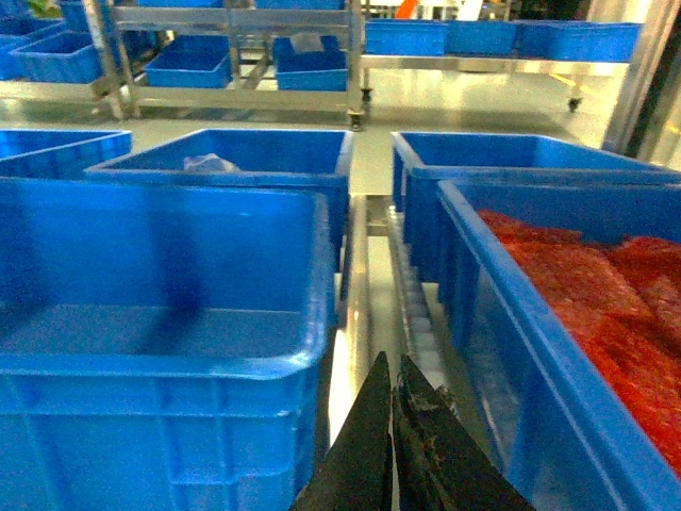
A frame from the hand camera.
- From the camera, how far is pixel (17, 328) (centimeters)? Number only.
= 51.3
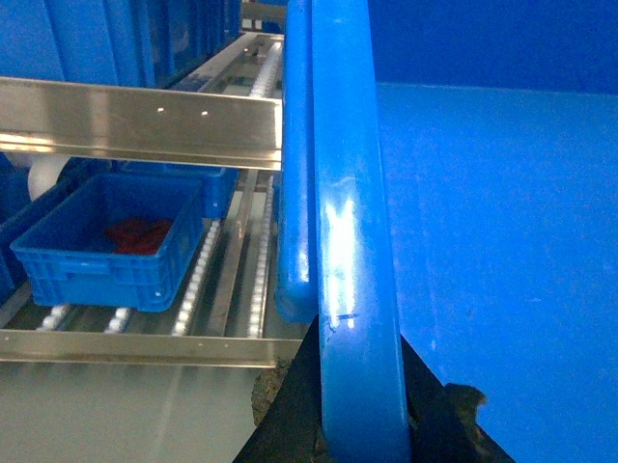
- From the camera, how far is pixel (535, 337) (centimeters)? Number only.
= 23.4
